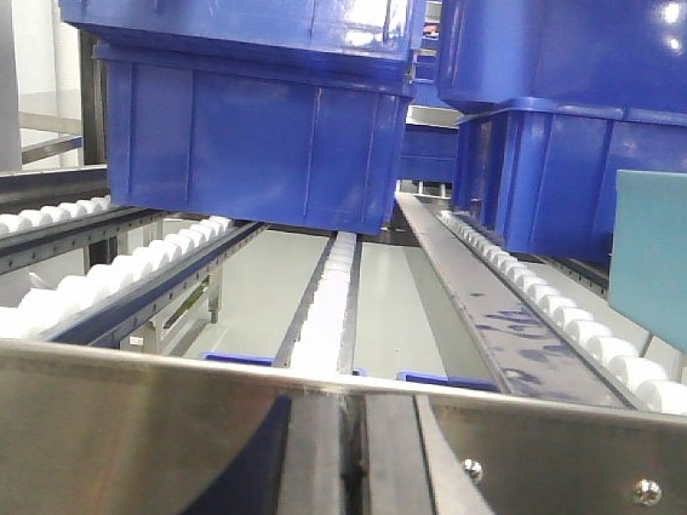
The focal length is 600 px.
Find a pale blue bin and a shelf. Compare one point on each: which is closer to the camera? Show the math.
Pale blue bin: pixel (682, 261), depth ≈ 39.0 cm
Shelf: pixel (457, 291), depth ≈ 45.3 cm
Comparison: 39.0 < 45.3
Answer: pale blue bin
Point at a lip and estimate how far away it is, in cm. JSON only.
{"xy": [124, 448], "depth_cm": 19.9}
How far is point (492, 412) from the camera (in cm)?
19.9
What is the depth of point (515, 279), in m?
0.541
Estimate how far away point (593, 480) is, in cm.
20.1
